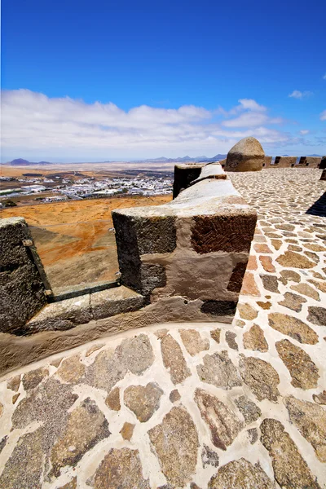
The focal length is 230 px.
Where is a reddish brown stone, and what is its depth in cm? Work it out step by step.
Position in the image: (223, 233)
Opposite edges: (191, 236), (254, 228)
Apparent size = sqrt((254 - 191)^2 + (236 - 228)^2) = 64 px
True size ≈ 33.5 cm
Depth = focal length * true size / apparent size = 230 * 33.5 / 64 = 120.4 cm
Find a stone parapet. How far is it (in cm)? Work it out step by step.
Position in the image: (189, 245)
Opposite edges: (122, 275), (256, 214)
Apparent size = sqrt((256 - 122)^2 + (275 - 214)^2) = 147 px
True size ≈ 81.2 cm
Depth = focal length * true size / apparent size = 230 * 81.2 / 147 = 127.0 cm
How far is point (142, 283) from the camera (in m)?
1.33
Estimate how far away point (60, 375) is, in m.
1.26
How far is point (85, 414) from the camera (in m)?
1.12
